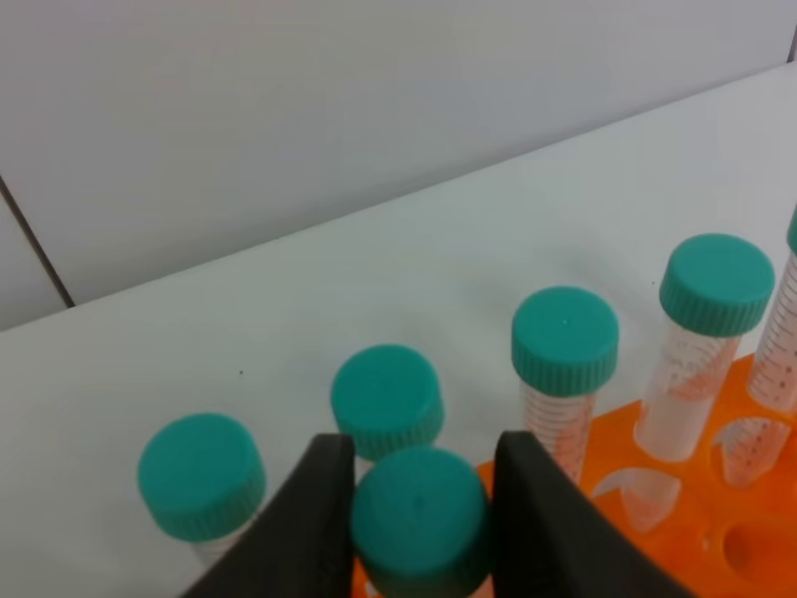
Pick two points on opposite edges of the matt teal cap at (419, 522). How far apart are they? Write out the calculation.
Physical span ≈ 1.9 cm
Edges: (351, 522), (490, 522)
Span in the image = 490 - 351 = 139 px
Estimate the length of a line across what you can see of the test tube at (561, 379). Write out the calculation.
Physical span ≈ 1.5 cm
Edges: (513, 364), (597, 391)
Span in the image = √((597 - 513)² + (391 - 364)²) = 88 px
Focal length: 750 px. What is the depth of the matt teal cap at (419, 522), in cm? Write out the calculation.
Distance = focal length · physical span / span in the image = 750 · 1.9 / 139 = 10.3 cm
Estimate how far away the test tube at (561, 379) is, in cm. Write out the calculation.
Distance = focal length · physical span / span in the image = 750 · 1.5 / 88 = 12.8 cm
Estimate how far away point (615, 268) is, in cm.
34.7
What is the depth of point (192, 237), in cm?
36.9
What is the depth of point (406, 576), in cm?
10.0
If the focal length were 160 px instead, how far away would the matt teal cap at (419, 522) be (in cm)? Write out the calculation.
Distance = focal length · physical span / span in the image = 160 · 1.9 / 139 = 2.2 cm
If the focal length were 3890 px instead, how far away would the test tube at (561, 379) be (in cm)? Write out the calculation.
Distance = focal length · physical span / span in the image = 3890 · 1.5 / 88 = 66.3 cm
